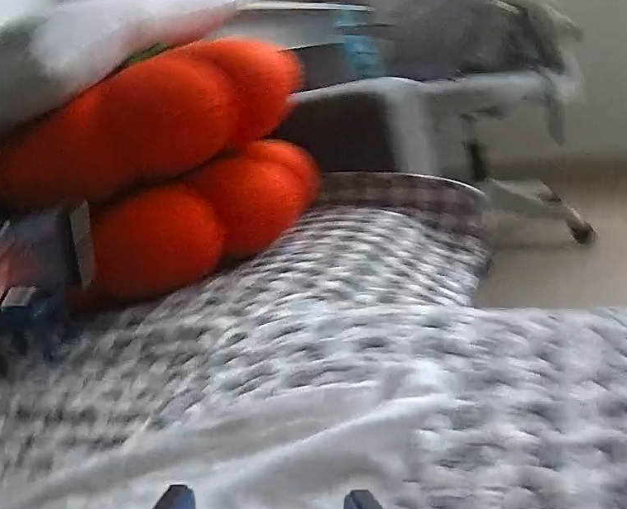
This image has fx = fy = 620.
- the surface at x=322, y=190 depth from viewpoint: 31.2 in
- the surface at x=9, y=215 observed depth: 25.1 in
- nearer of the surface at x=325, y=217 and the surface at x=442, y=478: The surface at x=442, y=478
